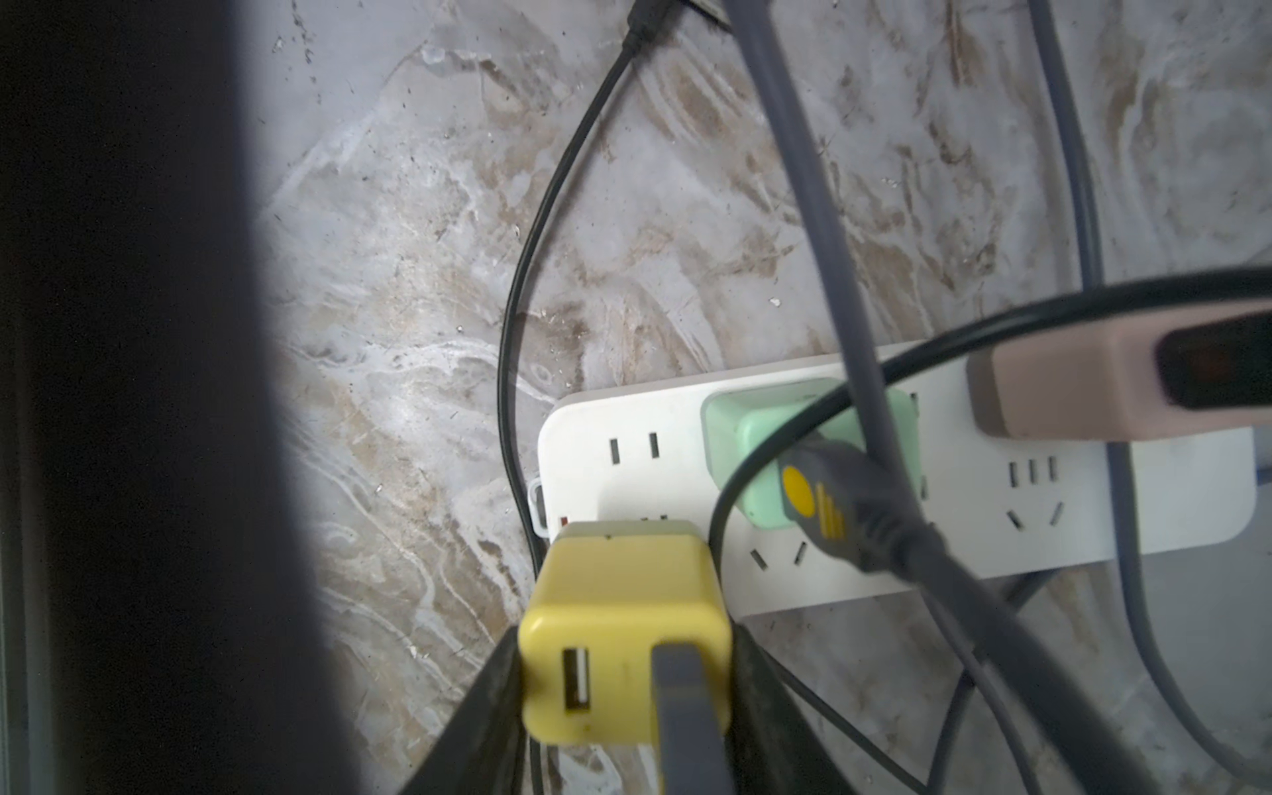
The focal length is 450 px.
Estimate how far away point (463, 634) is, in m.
0.174
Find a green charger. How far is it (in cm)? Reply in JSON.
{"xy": [744, 415], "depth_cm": 10.5}
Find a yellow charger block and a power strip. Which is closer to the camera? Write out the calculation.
Yellow charger block: pixel (625, 594), depth ≈ 8.2 cm
Power strip: pixel (1013, 498), depth ≈ 14.3 cm
Comparison: 8.2 < 14.3
Closer: yellow charger block
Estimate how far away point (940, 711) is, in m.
0.177
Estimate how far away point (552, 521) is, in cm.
14.3
